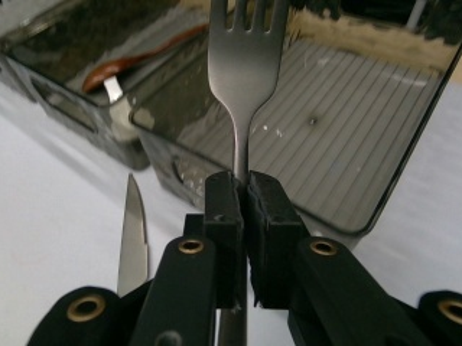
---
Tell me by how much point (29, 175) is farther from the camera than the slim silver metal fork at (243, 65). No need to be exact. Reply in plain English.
Looks like 19 cm.

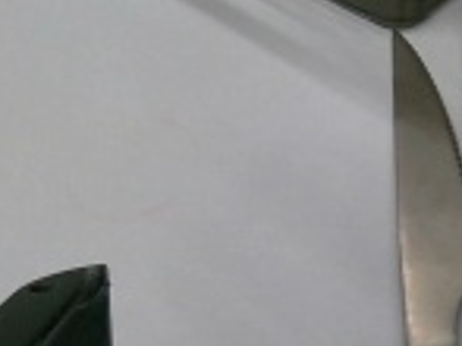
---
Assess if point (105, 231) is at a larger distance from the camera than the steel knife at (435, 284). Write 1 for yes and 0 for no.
1

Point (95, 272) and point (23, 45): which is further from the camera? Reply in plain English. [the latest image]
Probably point (23, 45).

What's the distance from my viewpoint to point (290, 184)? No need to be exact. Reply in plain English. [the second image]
About 19 cm from the camera.

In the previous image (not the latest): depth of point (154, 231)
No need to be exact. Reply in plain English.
Depth: 23 cm.

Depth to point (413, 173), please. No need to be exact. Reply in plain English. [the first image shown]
Maybe 25 cm.

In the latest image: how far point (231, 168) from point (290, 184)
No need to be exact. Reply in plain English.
Approximately 2 cm.

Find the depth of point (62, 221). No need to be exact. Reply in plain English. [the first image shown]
24 cm from the camera.

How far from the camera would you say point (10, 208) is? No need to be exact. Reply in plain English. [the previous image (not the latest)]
25 cm, roughly.

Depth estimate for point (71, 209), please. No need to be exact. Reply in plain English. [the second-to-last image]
25 cm.

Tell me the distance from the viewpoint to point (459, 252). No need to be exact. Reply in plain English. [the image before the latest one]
Approximately 21 cm.

